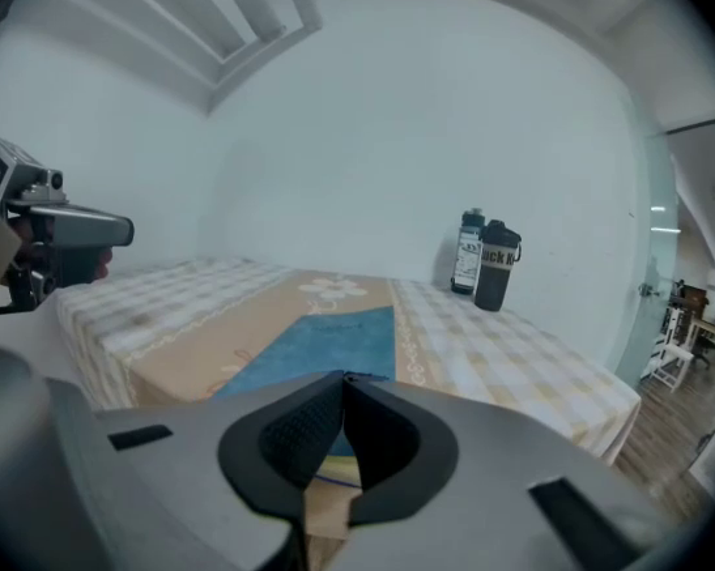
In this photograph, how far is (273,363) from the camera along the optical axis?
20.0 cm

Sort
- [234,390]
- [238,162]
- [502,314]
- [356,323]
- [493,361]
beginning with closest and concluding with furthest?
[234,390], [493,361], [356,323], [502,314], [238,162]

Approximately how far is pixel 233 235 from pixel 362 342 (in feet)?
2.446

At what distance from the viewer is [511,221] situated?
627 mm

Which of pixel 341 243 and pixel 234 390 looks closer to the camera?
pixel 234 390

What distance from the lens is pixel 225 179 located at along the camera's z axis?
0.666 metres

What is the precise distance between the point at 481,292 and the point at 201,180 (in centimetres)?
114.8

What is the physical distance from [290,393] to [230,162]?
0.947 metres

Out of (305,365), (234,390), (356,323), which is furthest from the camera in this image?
(356,323)

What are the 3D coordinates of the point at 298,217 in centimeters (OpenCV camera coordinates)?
(-21.4, -24.9, 67.6)

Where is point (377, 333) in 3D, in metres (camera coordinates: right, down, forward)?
(0.030, 0.074, 0.299)

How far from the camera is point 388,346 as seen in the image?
0.265 metres

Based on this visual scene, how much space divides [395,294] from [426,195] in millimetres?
381

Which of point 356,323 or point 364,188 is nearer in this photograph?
point 356,323

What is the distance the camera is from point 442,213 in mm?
640

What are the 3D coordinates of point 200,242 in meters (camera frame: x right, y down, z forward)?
(-0.720, -0.193, 0.739)

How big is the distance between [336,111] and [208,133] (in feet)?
2.029

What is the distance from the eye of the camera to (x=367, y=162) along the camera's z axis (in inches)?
24.17

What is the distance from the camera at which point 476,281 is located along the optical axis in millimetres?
580

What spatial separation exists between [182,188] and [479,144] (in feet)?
3.942

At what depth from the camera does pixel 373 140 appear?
1.946 ft

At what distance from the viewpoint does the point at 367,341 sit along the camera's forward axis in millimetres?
274

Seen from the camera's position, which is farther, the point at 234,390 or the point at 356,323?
the point at 356,323
